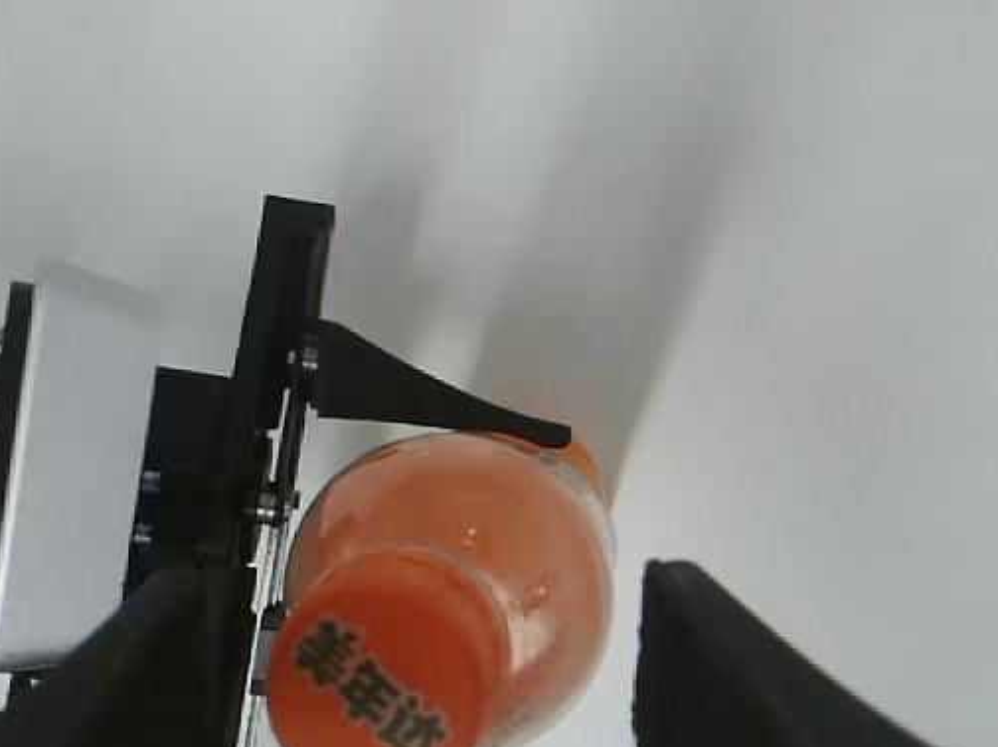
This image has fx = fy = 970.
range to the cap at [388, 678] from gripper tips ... 0.7 centimetres
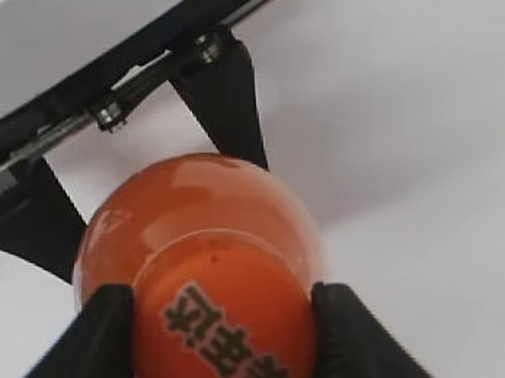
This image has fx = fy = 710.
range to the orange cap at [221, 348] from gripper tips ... 1.6 centimetres
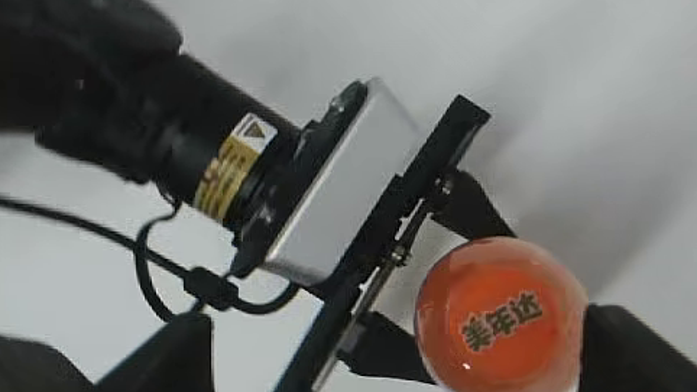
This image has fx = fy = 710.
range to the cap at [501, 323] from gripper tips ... 6.5 centimetres
